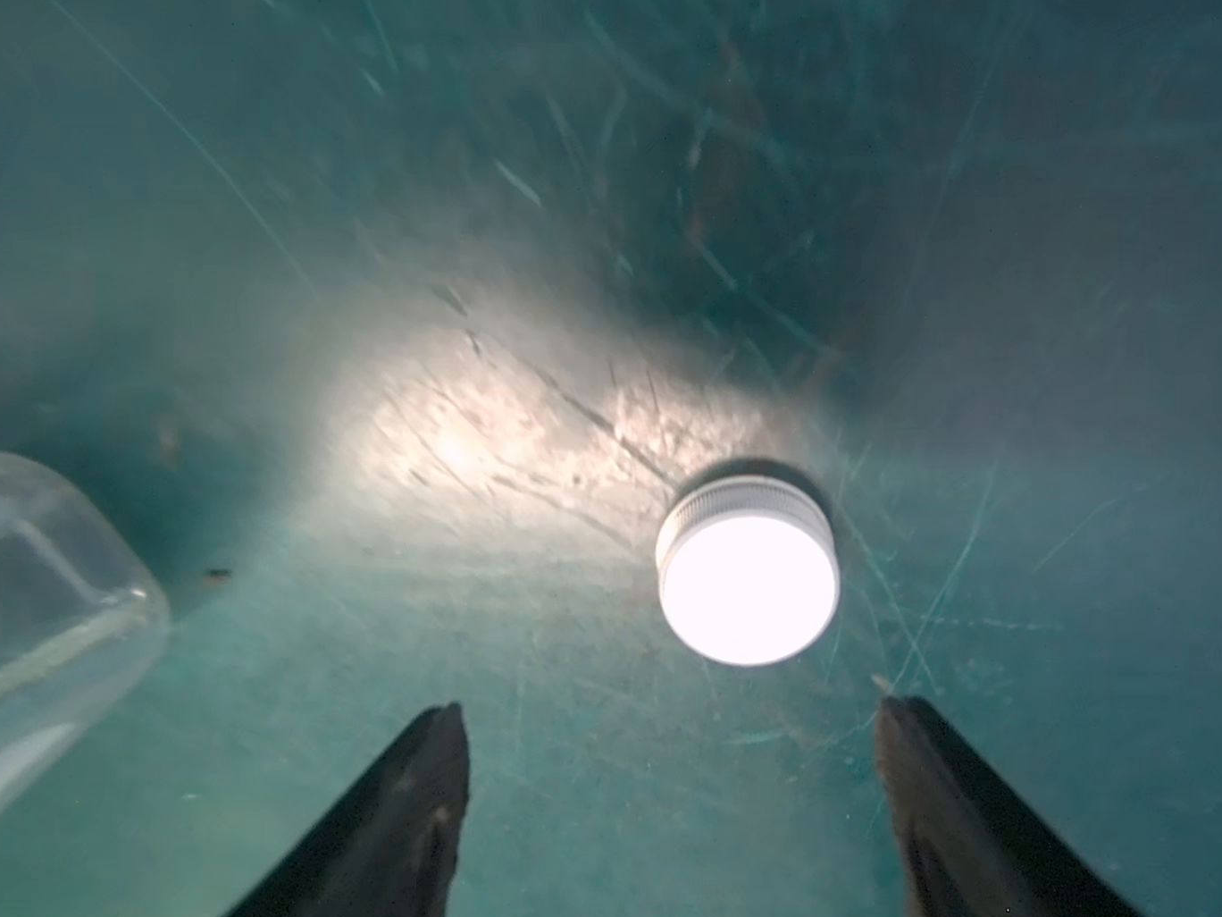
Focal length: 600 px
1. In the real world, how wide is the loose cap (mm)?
38 mm
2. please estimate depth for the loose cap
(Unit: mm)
132 mm
